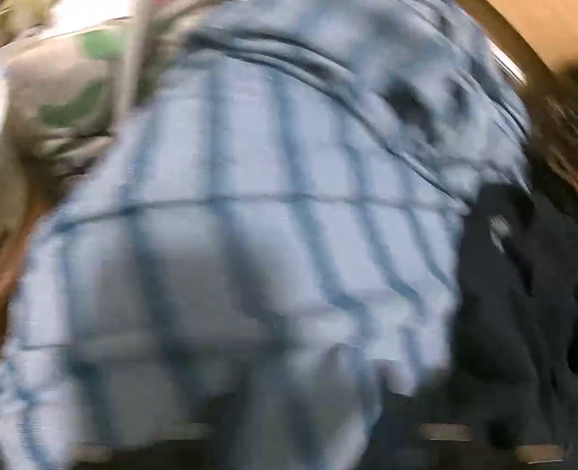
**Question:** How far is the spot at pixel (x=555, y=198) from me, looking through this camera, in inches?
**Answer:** I'd estimate 12.7 inches.

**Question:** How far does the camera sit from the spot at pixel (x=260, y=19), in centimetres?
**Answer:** Close to 21.0 centimetres.

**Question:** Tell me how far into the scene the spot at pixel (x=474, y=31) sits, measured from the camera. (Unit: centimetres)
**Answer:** I'd say 32.0 centimetres.

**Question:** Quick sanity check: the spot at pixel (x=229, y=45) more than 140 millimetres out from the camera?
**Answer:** yes

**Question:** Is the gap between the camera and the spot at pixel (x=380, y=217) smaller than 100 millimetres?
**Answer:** no

